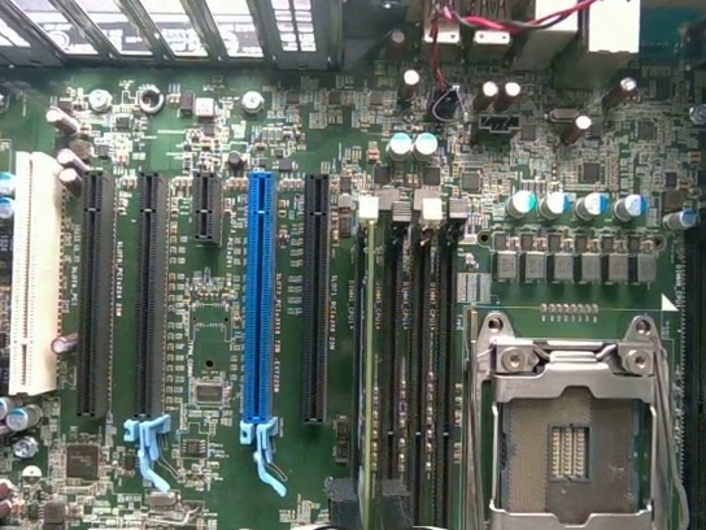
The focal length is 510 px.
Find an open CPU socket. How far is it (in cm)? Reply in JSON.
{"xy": [572, 447], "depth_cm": 19.0}
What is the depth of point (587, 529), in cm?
18.6
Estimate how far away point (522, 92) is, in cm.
19.3
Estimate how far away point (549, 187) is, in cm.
19.4
